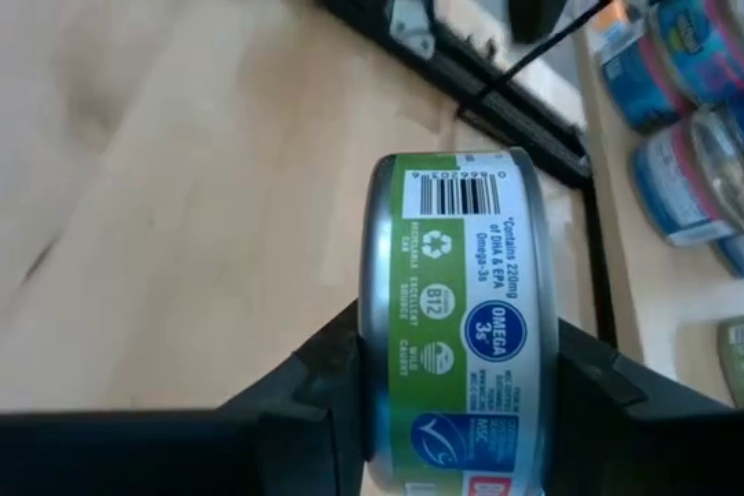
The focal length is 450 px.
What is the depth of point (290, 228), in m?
0.300
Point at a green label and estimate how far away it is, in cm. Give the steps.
Position in the image: (459, 317)
Edges: (390, 324), (536, 324)
Size in the image = 536 - 390 = 146 px
Actual size: about 2.6 cm
Distance from the camera = focal length * actual size / size in the image = 450 * 2.6 / 146 = 8.0 cm
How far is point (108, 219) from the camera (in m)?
0.236
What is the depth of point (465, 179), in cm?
9.2
